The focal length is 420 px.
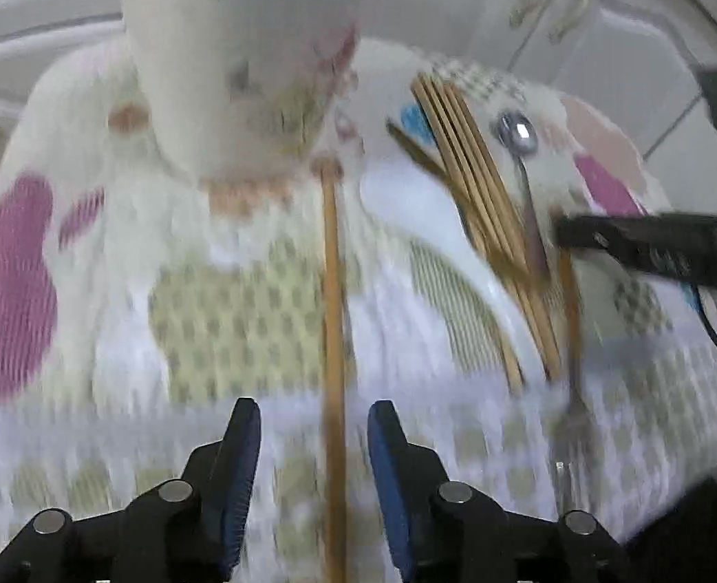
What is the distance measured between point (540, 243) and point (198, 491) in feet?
0.792

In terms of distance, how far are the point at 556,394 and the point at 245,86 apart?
0.669 feet

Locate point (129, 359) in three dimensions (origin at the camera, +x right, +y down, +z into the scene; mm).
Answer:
(-90, 26, 148)

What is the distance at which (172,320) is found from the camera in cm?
16.2

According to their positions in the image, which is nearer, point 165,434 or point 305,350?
point 165,434

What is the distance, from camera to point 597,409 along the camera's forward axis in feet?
0.667

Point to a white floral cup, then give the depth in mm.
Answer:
(242,63), 136 mm

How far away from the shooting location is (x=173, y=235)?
0.594 ft

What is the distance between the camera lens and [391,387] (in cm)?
17.5

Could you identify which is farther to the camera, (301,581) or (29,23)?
(29,23)

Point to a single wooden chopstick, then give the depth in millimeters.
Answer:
[335, 345], 177 millimeters

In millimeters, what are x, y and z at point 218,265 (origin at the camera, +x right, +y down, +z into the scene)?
(-62, -12, 180)

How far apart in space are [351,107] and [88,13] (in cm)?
27.5

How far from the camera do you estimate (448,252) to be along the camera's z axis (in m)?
0.214

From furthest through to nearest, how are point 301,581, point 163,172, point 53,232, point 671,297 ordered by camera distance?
1. point 671,297
2. point 163,172
3. point 53,232
4. point 301,581

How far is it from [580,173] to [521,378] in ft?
0.712

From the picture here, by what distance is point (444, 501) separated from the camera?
7.6 centimetres

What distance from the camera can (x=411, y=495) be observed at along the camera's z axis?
8.1cm

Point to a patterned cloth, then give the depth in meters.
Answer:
(98,414), 0.134 meters

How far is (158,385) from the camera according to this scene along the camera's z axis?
0.147 m
